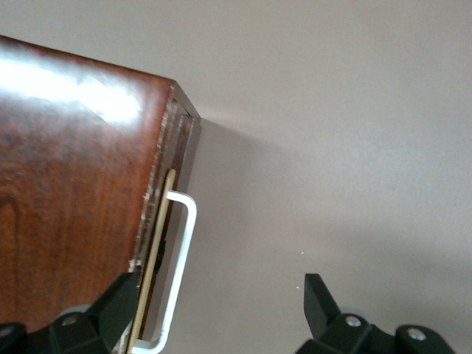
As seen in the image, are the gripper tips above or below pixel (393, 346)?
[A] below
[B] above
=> B
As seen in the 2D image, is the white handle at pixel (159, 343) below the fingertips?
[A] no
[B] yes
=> B
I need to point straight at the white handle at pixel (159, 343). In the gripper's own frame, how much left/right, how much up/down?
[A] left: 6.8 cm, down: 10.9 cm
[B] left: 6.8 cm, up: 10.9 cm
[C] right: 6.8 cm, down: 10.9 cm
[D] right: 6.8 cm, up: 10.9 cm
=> A
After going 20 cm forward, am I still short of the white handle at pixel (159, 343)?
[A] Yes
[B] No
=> B
